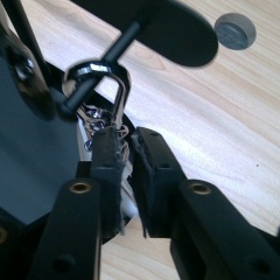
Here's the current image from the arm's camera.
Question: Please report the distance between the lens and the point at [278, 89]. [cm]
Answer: About 30.8 centimeters.

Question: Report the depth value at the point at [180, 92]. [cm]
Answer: About 29.0 centimeters.

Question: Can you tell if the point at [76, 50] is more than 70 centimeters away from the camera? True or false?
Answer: False.

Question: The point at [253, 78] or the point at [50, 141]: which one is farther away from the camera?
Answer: The point at [253, 78].

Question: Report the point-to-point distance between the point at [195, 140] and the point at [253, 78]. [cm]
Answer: About 10.2 centimeters.

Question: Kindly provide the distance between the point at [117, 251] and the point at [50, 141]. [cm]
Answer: About 12.8 centimeters.

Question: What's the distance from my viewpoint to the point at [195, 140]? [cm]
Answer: About 28.1 centimeters.

